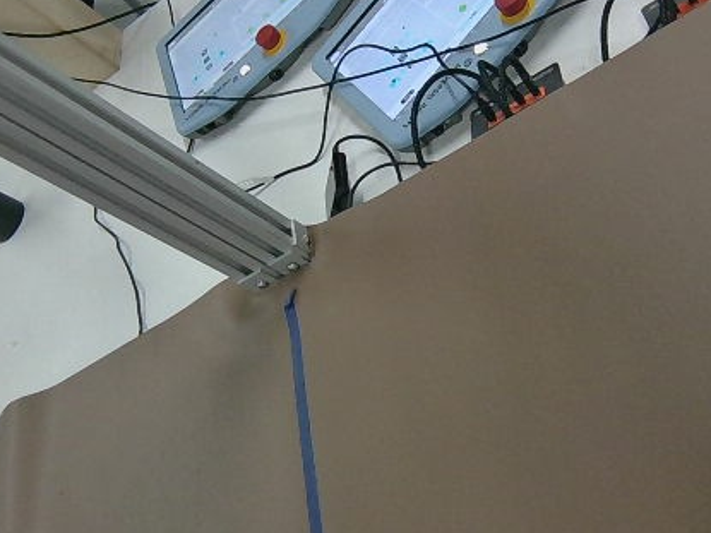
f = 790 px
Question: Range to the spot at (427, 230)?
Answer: The camera is 58.4 cm from the spot at (427, 230).

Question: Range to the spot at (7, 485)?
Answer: The camera is 78.5 cm from the spot at (7, 485).

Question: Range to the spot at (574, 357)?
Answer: The camera is 47.4 cm from the spot at (574, 357).

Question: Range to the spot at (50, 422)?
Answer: The camera is 78.3 cm from the spot at (50, 422).

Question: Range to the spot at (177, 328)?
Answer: The camera is 72.0 cm from the spot at (177, 328).

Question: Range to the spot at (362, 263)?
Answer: The camera is 61.2 cm from the spot at (362, 263).

